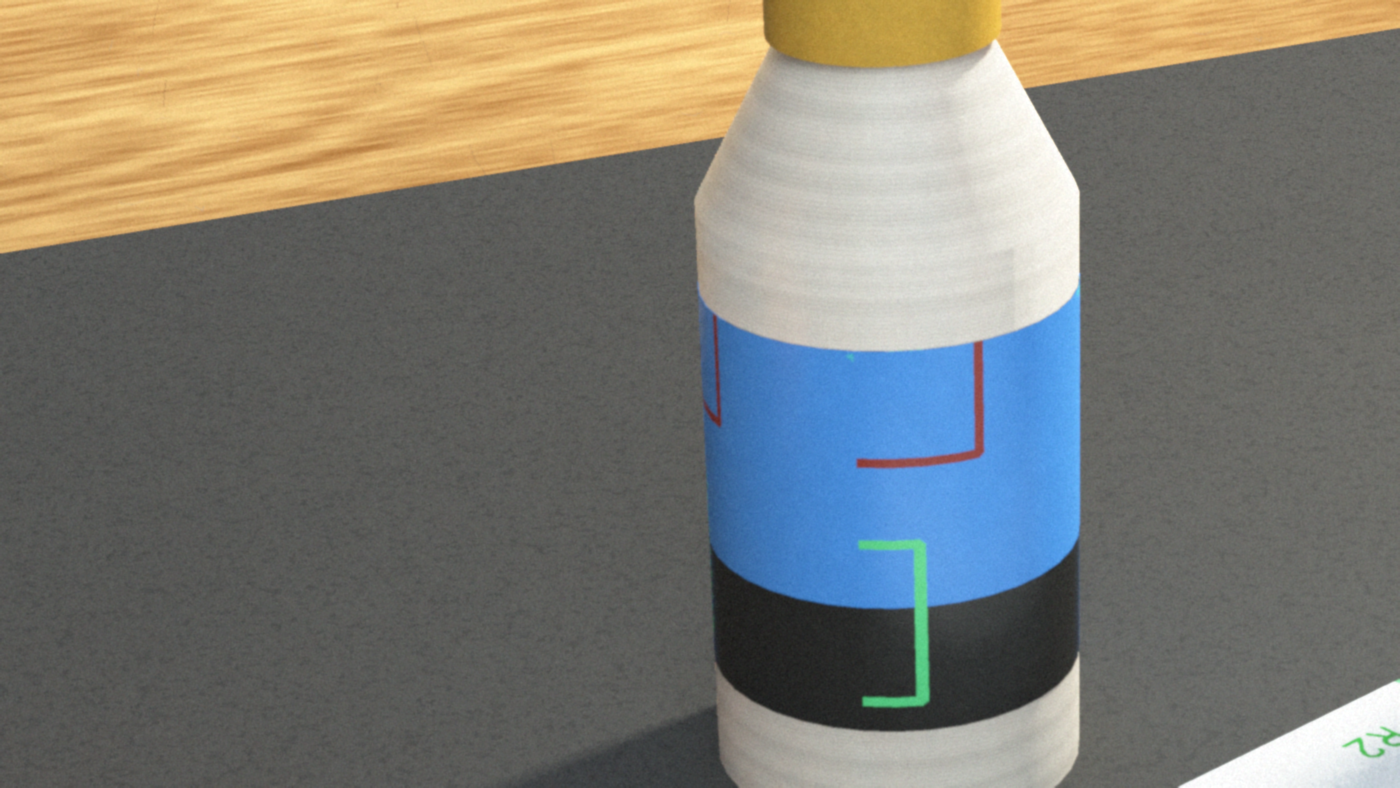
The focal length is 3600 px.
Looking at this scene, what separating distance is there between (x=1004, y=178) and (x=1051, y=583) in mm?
57

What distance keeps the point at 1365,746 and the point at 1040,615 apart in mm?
45

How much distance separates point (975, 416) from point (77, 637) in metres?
0.156

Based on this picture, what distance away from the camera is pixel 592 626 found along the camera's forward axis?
53.1 cm

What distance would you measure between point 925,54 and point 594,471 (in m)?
0.157

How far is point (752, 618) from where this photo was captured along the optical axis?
1.543 feet

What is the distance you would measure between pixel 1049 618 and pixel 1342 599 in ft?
0.249

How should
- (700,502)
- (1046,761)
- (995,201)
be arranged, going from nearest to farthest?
(995,201) < (1046,761) < (700,502)

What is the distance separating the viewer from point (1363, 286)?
64.1 centimetres

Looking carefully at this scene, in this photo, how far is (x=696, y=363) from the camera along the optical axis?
0.621 m

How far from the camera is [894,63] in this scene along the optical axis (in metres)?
0.441

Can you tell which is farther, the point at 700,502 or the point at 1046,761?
the point at 700,502

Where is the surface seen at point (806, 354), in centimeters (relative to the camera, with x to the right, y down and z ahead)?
(1.3, -0.5, 44.9)

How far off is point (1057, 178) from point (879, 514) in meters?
0.048

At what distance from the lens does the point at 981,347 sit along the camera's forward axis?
1.469 ft

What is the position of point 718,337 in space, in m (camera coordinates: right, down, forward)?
(0.002, -0.007, 0.460)

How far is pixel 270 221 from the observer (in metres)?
0.695

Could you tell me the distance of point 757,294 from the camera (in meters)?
0.450

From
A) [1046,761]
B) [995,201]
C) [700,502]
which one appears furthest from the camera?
[700,502]

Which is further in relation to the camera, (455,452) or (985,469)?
(455,452)

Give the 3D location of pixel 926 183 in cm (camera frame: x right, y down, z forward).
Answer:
(2.8, -2.6, 44.2)

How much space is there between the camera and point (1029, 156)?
0.451 meters

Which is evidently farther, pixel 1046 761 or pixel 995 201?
pixel 1046 761
